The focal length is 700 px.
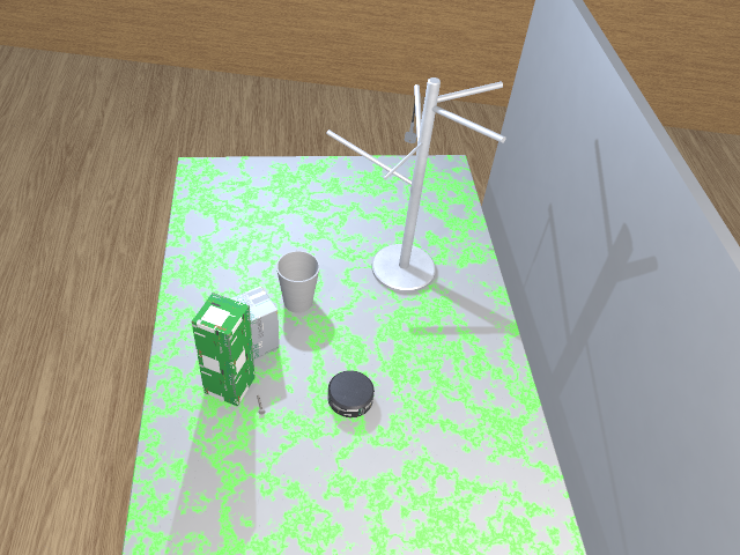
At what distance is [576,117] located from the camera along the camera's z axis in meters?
1.347

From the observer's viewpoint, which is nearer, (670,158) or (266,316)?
(670,158)

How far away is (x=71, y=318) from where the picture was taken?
8.229 feet

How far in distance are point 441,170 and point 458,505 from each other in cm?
88.7

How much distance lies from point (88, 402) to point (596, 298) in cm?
171.8

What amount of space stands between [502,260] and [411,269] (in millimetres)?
386

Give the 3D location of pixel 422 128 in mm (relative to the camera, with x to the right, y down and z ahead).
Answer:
(93, -265, 1254)

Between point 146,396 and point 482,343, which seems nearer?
point 146,396

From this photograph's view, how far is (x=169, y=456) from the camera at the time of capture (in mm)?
1192

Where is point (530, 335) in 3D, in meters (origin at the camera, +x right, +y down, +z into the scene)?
(0.365, 0.133, 1.619)

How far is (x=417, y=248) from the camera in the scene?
1.565 m

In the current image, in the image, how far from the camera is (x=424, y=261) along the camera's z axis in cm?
153.7

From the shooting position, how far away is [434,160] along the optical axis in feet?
5.924

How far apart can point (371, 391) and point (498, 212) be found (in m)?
0.749

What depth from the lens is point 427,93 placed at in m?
1.202

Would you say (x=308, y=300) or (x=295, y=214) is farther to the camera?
(x=295, y=214)

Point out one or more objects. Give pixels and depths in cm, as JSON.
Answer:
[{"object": "can", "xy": [350, 393], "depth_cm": 126.7}, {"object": "box", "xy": [224, 348], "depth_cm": 114.5}, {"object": "cup", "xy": [297, 269], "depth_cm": 142.8}]

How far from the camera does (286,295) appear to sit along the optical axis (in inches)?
54.79
